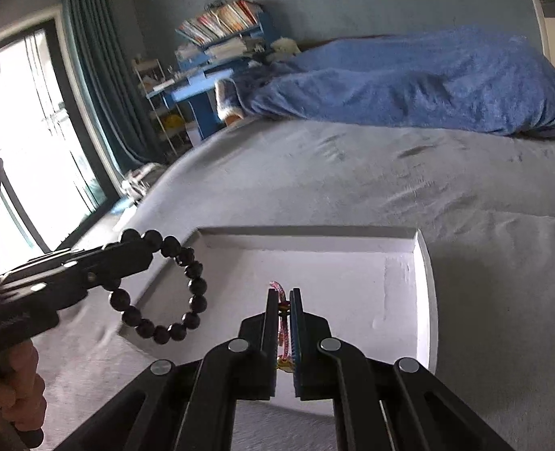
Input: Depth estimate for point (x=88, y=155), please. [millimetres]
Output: Relative to the camera, point (x=88, y=155) sits at a depth of 1538 mm.
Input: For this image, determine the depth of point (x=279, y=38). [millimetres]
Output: Measured from the camera, point (x=279, y=38) is 1270 mm away.
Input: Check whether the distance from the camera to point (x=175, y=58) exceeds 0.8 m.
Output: Yes.
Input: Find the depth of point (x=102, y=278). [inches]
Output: Relative to the camera, point (x=102, y=278) sits at a depth of 4.2 in.
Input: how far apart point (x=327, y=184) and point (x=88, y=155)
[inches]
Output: The Euclidean distance from point (x=327, y=184) to point (x=88, y=155) measures 80.5 in.
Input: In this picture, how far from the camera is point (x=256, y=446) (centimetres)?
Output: In this image, the depth of point (x=256, y=446) is roughly 13.3 cm.
